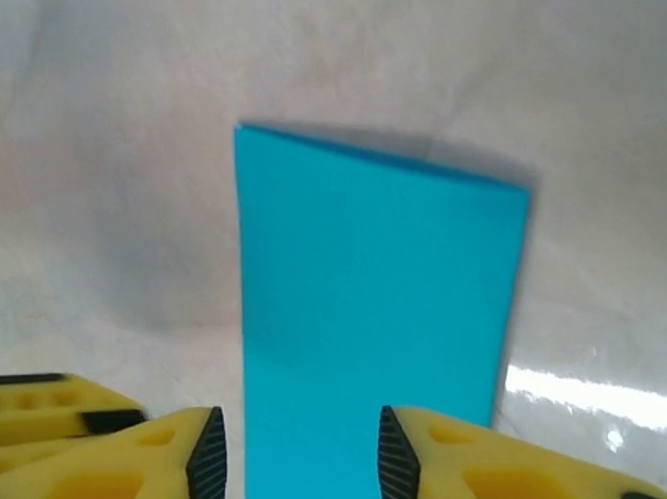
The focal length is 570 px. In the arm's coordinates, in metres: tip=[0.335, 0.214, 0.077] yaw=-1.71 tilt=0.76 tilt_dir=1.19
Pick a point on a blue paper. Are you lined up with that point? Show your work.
Blue paper: pixel (380, 258)
Spot straight below the gripper: (482, 306)
Offset right in the picture ≈ -0.030 m
Offset up in the picture ≈ 0.006 m
Picture right, in the arm's axes = (cos(yaw), sin(yaw)) = (cos(-1.71), sin(-1.71)) = (-0.139, -0.990)
Picture up, in the arm's axes = (-sin(yaw), cos(yaw)) = (0.990, -0.139)
Move = offset right × picture right + offset up × picture up = -0.030 × (-0.139, -0.990) + 0.006 × (0.990, -0.139) = (0.010, 0.029) m
Target = tip + move = (0.335, 0.214) + (0.010, 0.029) = (0.345, 0.243) m
Distance to move = √(0.010² + 0.029²) = 0.031 m
Lined up (within 0.02 m)? 0.031 ≥ 0.02, so no
